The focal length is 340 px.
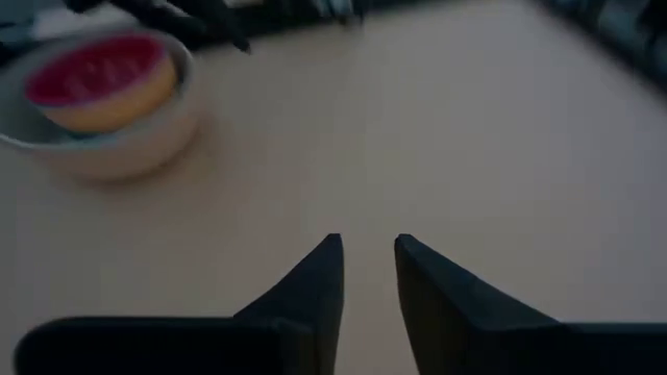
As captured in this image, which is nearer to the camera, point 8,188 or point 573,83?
point 8,188

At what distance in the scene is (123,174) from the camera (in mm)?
305

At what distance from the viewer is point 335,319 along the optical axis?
8.1 cm

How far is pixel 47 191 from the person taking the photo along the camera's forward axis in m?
0.329

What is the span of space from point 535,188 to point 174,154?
1.153ft

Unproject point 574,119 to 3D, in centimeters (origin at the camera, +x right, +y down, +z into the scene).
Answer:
(27.4, -8.0, 38.5)

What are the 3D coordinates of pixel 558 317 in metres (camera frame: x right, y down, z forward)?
(0.172, 0.100, 0.260)

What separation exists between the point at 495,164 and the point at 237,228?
0.264 metres

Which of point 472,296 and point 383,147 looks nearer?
point 472,296

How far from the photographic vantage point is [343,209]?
0.316 meters

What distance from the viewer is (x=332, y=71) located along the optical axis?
1.441 feet

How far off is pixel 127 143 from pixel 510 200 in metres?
0.346

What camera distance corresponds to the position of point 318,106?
1.313ft

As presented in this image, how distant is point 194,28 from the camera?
0.448 meters

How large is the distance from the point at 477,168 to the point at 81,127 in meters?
0.374

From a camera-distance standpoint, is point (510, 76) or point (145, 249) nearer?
point (145, 249)

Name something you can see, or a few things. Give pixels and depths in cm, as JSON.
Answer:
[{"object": "white-grey bowl", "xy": [131, 146], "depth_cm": 28.3}, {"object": "magenta-red bowl", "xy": [96, 64], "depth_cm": 34.6}]

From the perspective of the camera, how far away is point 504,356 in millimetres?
48
